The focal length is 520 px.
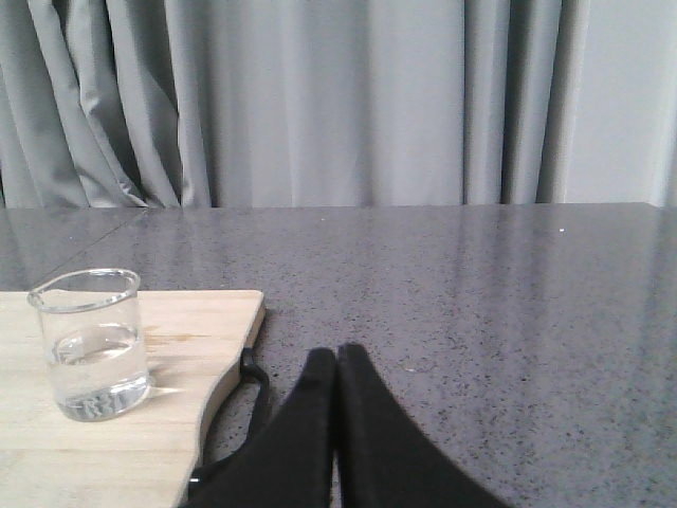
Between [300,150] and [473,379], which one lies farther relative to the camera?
[300,150]

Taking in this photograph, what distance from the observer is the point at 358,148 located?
2.284 ft

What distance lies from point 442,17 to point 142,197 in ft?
1.505

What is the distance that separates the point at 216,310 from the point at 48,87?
0.497 metres

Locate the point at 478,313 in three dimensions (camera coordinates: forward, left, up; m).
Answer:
(0.393, -0.103, -0.054)

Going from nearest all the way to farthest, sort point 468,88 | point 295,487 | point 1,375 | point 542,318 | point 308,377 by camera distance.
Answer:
point 295,487
point 308,377
point 1,375
point 542,318
point 468,88

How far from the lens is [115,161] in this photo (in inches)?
27.00

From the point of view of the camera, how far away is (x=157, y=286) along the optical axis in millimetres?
456

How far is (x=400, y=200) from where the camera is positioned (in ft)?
2.355

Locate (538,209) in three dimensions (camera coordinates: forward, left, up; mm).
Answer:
(674, -254, 44)

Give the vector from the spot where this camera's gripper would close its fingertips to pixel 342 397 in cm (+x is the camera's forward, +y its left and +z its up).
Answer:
(-2.4, 0.1, 0.4)

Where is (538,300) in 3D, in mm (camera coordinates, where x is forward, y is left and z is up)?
(416, -157, -46)

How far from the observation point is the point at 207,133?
27.69 inches

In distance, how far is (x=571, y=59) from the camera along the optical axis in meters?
0.652

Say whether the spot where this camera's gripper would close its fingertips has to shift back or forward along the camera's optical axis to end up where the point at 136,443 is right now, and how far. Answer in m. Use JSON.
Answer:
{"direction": "forward", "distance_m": 0.117}

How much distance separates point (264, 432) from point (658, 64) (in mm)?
734

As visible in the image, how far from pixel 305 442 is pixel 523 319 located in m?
0.338

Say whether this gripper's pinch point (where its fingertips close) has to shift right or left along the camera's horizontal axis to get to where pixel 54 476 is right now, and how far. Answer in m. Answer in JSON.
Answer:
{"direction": "left", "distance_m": 0.120}

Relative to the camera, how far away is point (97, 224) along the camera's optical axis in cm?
63.8

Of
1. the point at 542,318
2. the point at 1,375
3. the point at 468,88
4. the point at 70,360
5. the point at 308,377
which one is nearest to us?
the point at 308,377

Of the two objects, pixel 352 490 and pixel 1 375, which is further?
pixel 1 375

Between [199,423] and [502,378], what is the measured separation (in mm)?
176

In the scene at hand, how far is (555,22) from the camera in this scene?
0.640 meters

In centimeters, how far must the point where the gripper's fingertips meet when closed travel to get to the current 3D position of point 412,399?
18.9

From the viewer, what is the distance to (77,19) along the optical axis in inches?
24.47

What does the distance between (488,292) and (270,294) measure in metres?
0.182

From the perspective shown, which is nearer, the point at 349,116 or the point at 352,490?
the point at 352,490
